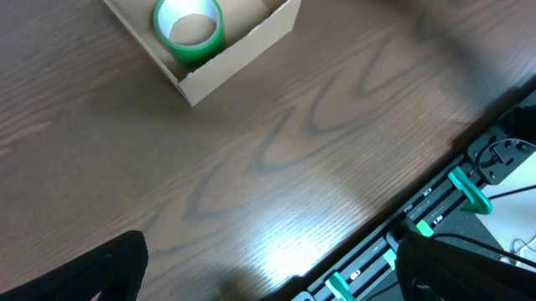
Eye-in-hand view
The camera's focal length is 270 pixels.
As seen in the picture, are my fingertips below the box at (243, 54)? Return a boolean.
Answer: true
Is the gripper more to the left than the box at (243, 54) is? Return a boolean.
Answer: false
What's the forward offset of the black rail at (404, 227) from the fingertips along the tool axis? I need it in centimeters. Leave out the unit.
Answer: 21.3
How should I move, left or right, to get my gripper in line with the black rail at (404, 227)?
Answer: right
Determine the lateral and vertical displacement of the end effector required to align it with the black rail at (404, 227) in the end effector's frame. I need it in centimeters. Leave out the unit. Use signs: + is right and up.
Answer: 18.3, -18.1
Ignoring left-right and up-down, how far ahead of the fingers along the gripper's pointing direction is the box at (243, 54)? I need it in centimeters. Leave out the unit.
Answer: 30.5
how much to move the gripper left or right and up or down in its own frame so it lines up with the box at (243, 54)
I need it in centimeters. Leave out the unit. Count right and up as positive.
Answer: -3.5, 2.9
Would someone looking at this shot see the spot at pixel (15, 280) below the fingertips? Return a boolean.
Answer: true
